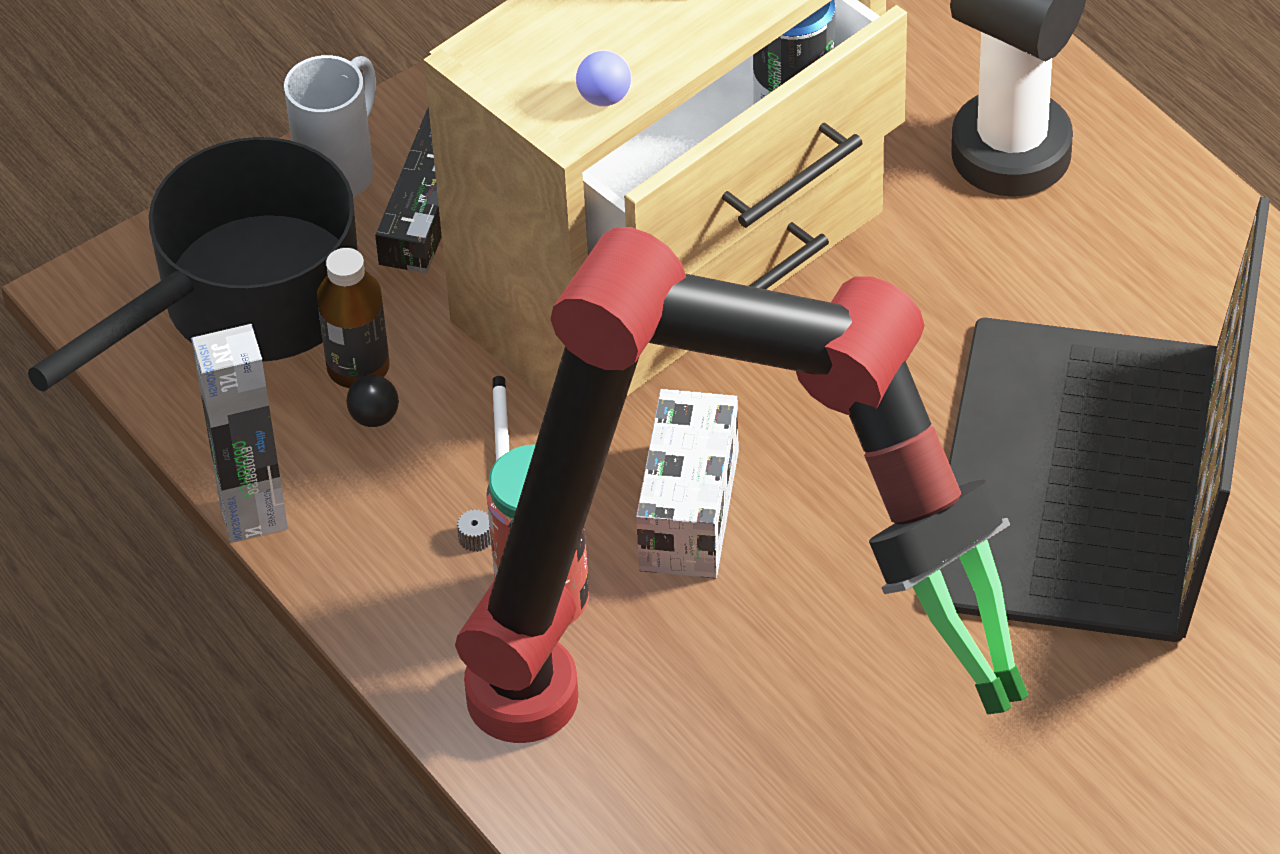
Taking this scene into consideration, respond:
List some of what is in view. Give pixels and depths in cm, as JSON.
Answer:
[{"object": "ball", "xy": [372, 401], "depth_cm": 345.7}, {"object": "laptop", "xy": [1104, 464], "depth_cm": 342.1}]

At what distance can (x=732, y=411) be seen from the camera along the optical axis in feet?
11.136

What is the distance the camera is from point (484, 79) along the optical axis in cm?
330.6

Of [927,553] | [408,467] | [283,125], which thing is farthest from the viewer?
[283,125]

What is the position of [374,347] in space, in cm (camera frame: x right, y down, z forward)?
(-21.7, -6.5, 348.6)

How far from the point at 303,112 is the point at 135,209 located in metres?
1.411

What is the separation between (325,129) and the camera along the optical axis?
3.583 meters

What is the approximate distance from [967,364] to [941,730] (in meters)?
0.363

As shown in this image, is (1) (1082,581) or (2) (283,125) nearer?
(1) (1082,581)

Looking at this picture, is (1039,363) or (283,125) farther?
(283,125)

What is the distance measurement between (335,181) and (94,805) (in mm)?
1086

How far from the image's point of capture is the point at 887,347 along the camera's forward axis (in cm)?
293.3

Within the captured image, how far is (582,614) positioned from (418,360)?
0.302 m

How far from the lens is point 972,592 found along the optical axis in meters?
3.344

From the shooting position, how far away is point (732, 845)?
321.3cm

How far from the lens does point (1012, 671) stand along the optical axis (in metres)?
2.994

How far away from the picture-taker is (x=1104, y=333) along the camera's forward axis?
3.511 m

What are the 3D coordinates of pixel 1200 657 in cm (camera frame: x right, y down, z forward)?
(43.6, 17.9, 331.1)
